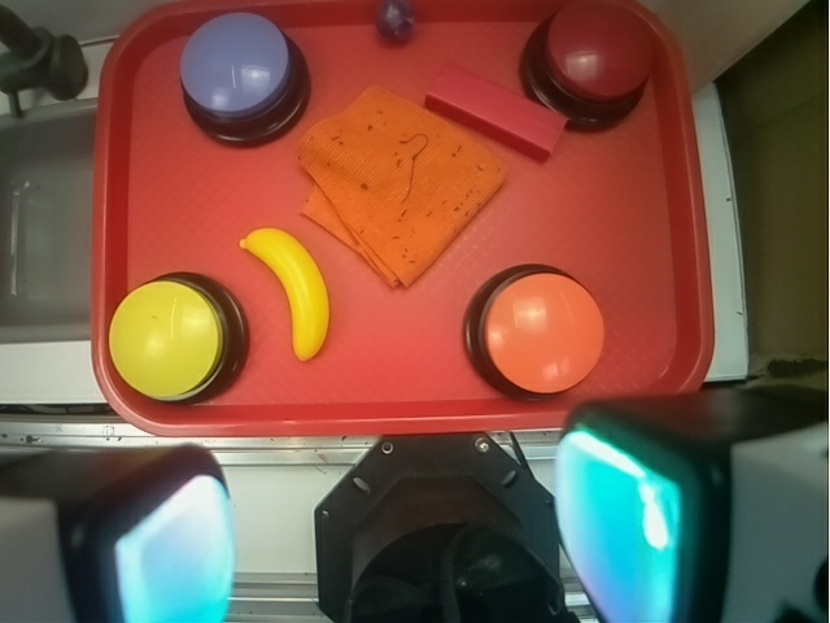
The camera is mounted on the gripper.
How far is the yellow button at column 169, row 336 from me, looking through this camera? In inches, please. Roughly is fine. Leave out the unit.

10

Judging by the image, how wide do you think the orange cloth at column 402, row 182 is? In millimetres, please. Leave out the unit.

109

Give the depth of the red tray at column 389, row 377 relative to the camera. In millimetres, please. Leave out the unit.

281

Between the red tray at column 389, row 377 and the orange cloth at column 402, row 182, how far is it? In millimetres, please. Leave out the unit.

124

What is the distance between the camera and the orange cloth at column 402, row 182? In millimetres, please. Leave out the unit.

267

